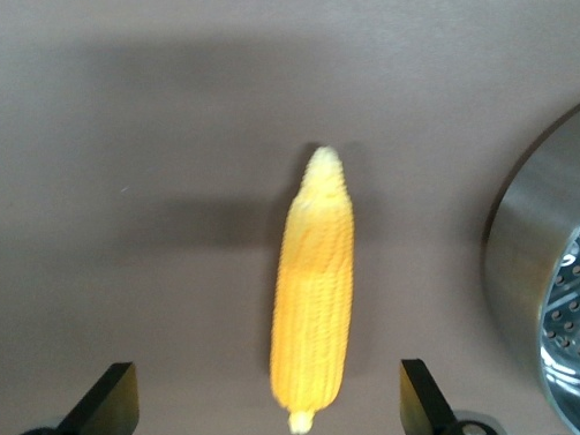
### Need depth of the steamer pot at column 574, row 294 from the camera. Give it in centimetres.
30 centimetres

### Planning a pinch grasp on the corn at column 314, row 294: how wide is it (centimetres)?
5 centimetres

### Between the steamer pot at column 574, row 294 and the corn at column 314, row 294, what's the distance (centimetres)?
18 centimetres

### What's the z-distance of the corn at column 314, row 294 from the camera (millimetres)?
264 millimetres

